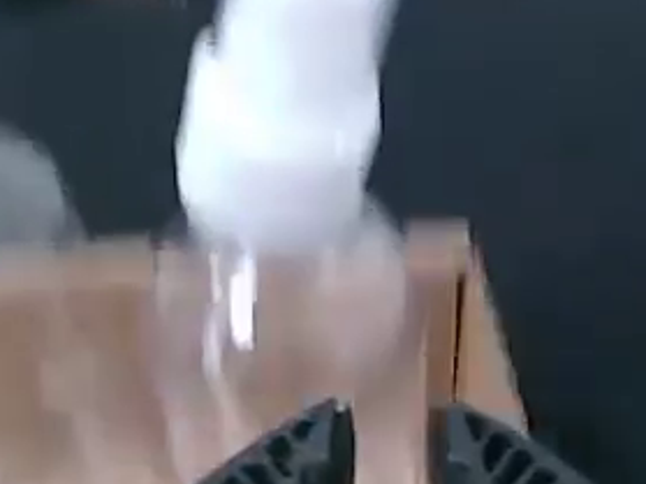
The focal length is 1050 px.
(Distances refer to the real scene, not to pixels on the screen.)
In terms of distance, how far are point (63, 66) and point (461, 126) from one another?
125 mm

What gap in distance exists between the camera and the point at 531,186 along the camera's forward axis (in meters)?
0.28

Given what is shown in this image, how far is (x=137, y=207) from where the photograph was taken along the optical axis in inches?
11.61

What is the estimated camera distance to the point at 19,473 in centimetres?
23.0

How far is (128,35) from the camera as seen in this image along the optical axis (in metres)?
0.35

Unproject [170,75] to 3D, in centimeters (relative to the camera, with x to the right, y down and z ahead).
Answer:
(-4.7, -5.2, 33.9)

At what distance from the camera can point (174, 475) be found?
22.9cm

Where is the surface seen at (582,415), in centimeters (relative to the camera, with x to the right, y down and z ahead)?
(5.9, 4.0, 23.3)

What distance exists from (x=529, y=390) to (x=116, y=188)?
0.13 meters

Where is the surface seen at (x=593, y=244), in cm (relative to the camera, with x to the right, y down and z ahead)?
(7.0, 0.0, 26.7)

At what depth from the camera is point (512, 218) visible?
0.28 meters

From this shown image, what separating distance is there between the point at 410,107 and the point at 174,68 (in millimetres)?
79

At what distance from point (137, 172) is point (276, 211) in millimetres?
151

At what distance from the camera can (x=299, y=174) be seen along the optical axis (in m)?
0.15

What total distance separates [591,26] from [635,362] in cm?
13.7

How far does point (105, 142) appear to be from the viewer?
0.31 m

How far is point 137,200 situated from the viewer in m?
0.30
